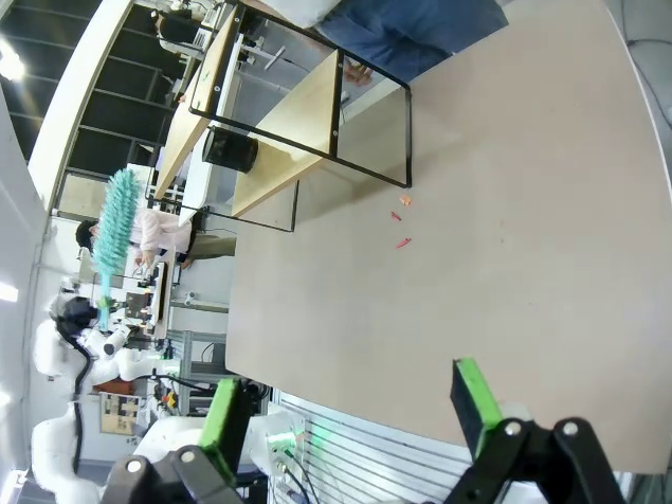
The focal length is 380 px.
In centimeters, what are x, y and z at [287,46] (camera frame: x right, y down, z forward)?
(-49.5, -209.6, 346.0)

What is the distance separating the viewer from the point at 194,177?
87.64 inches

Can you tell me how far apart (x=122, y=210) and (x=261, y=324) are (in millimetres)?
470

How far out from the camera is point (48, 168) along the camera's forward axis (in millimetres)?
4249

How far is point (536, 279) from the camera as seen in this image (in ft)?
1.31

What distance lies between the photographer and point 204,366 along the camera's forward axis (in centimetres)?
245.9

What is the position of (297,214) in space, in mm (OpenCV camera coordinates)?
(-93, -92, 921)

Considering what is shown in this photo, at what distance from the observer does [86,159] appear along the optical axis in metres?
4.75

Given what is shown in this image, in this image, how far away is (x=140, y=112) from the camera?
5.15 m

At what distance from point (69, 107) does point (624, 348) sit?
6.24 meters

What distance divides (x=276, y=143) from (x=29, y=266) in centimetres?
521.0

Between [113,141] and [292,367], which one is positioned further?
[113,141]

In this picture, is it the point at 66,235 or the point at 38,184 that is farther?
the point at 66,235

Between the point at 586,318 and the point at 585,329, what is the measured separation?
1.2 centimetres

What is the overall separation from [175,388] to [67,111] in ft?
15.27

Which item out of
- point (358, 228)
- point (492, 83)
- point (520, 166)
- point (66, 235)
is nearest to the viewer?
point (520, 166)

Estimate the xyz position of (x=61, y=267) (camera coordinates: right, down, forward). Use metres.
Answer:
(-4.067, 0.206, 4.607)

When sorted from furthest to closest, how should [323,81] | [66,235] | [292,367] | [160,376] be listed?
[66,235] > [160,376] > [292,367] > [323,81]

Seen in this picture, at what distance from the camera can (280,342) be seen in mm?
883

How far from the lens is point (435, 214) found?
55.1 centimetres

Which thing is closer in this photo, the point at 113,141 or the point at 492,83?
the point at 492,83

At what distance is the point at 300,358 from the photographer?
799mm

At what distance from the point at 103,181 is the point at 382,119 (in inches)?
223.56
